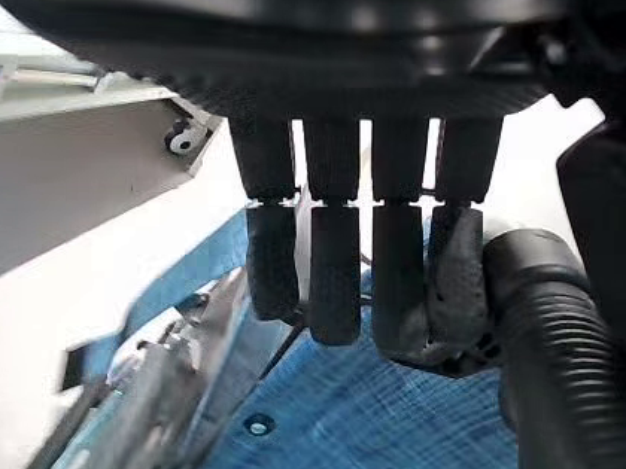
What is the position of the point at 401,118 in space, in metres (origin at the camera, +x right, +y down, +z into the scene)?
(0.019, -0.025, 0.099)

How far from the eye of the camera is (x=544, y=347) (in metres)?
0.076

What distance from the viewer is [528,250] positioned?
0.328ft

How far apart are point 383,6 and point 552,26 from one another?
21 millimetres

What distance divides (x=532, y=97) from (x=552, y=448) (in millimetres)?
55

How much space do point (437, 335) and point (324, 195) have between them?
47 millimetres

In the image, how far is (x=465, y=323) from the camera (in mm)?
100

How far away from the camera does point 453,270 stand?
0.337 ft

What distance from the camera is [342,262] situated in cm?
11.7

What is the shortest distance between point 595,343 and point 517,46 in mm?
51

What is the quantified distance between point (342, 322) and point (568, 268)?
0.055 metres

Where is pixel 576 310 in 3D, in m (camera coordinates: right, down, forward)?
(0.050, 0.014, 0.080)

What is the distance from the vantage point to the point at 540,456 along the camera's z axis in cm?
6.5

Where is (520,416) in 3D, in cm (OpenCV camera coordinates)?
(3.6, 3.2, 7.3)

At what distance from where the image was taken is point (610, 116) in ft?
0.189

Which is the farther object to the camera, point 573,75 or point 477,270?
point 477,270

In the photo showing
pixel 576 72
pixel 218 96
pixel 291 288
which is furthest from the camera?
pixel 291 288

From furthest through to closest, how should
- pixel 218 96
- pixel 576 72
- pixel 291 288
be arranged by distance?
pixel 291 288 → pixel 218 96 → pixel 576 72

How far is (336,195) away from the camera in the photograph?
120 mm

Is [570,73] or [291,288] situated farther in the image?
[291,288]

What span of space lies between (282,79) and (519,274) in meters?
0.064

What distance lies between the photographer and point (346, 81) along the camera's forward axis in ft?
0.223
